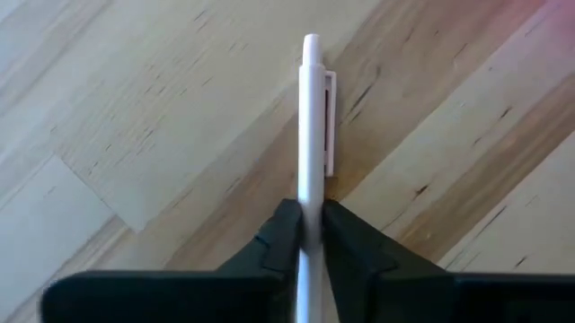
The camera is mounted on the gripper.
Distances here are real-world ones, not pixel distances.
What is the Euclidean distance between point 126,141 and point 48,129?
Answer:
26 millimetres
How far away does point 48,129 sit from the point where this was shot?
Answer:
96 millimetres
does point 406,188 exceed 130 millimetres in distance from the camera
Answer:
Nope
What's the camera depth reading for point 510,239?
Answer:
102 millimetres
